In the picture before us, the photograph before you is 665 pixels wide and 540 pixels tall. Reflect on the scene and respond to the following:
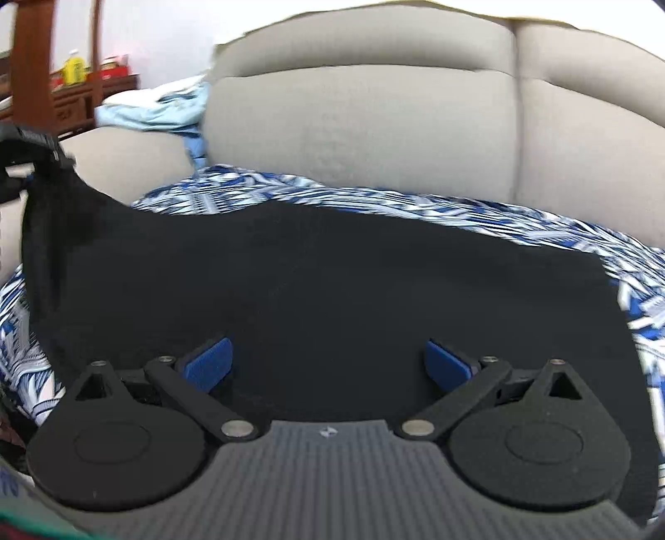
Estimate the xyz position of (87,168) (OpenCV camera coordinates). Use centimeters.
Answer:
(-45.4, -18.1, 42.7)

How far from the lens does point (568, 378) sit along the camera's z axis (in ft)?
0.216

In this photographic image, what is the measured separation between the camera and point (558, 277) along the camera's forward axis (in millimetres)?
179

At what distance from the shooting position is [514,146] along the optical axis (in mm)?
419

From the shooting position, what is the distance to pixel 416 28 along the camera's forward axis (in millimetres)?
425

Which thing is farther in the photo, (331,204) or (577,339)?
(331,204)

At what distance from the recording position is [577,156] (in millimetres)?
366

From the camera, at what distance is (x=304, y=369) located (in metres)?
0.132

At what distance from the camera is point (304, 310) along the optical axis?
0.547 feet

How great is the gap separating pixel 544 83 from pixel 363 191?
15.65 inches

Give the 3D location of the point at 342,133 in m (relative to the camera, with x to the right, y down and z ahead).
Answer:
(0.021, -0.223, 0.498)

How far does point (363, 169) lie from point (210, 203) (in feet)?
0.840

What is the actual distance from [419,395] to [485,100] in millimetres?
498

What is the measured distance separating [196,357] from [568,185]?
548 millimetres

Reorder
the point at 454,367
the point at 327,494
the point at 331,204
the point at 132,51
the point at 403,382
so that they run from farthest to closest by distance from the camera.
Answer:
the point at 132,51 > the point at 331,204 > the point at 403,382 > the point at 454,367 > the point at 327,494

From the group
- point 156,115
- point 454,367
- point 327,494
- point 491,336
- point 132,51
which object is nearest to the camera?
point 327,494

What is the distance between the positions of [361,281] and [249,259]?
3.06 inches

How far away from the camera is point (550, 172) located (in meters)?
0.397

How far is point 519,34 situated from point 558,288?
536mm

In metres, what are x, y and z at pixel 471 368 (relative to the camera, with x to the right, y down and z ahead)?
(0.047, 0.034, 0.090)

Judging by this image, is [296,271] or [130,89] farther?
[130,89]

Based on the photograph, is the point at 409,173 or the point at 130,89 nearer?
the point at 409,173

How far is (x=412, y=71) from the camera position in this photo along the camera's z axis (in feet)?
1.490
